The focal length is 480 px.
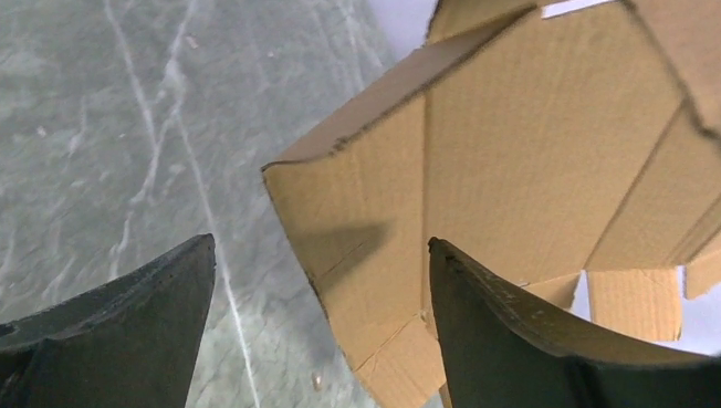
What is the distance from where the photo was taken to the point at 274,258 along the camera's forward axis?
267 millimetres

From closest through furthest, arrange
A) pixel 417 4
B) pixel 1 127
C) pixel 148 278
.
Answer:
pixel 148 278 → pixel 1 127 → pixel 417 4

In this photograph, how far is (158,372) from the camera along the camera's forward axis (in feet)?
0.334

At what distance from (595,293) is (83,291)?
0.786 ft

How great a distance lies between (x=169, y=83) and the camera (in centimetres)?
24.1

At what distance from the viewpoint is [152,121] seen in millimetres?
223

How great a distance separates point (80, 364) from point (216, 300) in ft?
0.507

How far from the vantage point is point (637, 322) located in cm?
25.3

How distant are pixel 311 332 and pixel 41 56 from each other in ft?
0.617

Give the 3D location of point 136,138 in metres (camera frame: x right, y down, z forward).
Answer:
(-0.102, -0.030, 0.212)

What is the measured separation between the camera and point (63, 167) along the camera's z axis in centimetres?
17.8

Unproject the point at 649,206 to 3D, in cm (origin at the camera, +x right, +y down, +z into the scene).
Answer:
(12.5, 0.1, 21.0)

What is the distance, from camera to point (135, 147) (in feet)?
0.689

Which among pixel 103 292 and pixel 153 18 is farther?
pixel 153 18

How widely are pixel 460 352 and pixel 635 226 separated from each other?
152 mm

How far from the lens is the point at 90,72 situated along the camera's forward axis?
7.96 inches

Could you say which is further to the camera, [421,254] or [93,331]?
[421,254]

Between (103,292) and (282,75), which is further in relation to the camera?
(282,75)

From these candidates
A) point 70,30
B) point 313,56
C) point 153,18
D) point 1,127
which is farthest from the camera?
point 313,56

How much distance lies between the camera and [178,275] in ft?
0.370

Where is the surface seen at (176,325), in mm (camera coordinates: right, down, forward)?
(-43, 29, 111)

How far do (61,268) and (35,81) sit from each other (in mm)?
75

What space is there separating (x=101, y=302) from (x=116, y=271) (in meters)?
0.107
